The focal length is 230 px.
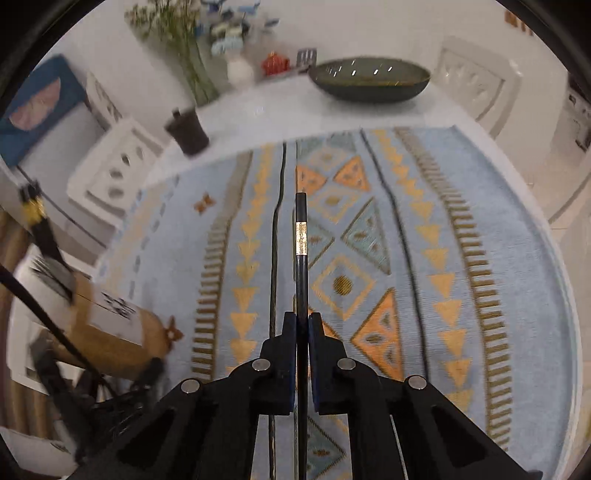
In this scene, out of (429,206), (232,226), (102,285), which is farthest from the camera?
(102,285)

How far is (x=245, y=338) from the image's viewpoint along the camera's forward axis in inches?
7.87

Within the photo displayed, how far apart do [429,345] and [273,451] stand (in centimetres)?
15.9

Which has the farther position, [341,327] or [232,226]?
[232,226]

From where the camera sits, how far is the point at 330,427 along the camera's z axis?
0.479 feet

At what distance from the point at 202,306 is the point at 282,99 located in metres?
0.52

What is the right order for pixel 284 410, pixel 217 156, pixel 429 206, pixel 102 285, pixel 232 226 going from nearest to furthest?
pixel 284 410 < pixel 429 206 < pixel 232 226 < pixel 102 285 < pixel 217 156

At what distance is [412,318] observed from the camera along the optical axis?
0.17 m

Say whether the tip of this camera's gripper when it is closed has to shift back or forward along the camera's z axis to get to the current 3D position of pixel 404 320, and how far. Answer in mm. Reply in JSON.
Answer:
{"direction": "forward", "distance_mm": 42}

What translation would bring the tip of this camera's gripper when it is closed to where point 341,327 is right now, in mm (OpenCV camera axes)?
(37, 19, 55)

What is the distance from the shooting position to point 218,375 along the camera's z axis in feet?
0.62

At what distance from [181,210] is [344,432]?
366 millimetres

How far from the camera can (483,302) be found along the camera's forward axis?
0.15 metres

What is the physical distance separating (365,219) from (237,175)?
217 millimetres

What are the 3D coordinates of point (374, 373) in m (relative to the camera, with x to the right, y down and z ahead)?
(0.028, 0.040, 0.071)

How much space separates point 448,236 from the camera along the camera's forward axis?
191mm

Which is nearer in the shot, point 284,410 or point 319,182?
point 284,410

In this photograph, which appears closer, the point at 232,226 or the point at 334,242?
the point at 334,242

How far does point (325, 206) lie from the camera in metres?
0.25

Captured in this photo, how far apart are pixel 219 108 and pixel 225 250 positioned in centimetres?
58.0

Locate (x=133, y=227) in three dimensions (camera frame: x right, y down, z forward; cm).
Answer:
(-31.6, -6.7, 35.7)

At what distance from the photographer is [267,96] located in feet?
1.67

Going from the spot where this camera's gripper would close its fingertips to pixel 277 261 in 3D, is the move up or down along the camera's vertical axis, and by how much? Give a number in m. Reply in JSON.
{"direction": "up", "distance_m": 0.036}

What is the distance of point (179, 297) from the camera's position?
242 mm

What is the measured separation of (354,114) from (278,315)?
0.38 metres

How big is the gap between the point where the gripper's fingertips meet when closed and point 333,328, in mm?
67

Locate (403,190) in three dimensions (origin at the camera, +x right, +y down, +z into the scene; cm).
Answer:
(12.4, -8.2, 23.4)
